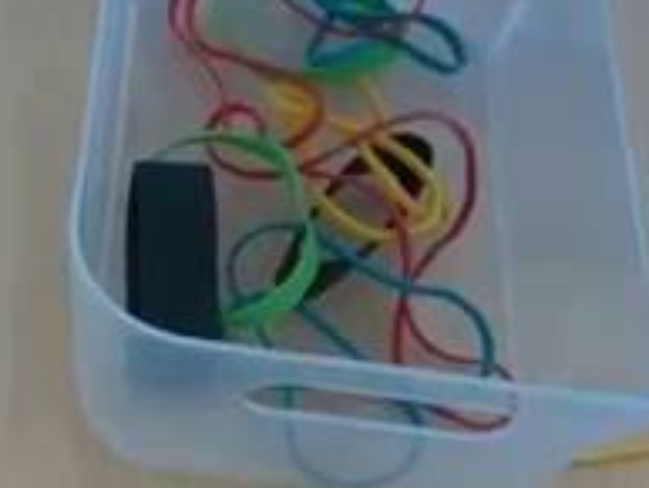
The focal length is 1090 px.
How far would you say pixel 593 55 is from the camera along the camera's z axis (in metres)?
0.40

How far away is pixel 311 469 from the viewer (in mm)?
269

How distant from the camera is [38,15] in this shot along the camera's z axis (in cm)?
34.6

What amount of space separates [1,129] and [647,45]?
22.4 cm

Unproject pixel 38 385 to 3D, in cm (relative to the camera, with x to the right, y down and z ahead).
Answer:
(-7.4, 3.6, 27.5)

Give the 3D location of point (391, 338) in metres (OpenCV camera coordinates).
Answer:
(0.017, 0.027, 0.311)

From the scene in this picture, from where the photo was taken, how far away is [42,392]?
0.899 feet

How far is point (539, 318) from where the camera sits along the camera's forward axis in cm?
33.2

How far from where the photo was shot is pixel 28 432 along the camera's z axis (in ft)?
0.88

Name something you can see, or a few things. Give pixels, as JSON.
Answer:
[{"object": "clear bin", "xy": [156, 348]}]

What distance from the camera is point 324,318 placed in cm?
30.8

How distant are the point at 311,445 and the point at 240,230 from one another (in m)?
0.08

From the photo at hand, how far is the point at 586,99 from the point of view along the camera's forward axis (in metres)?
0.39
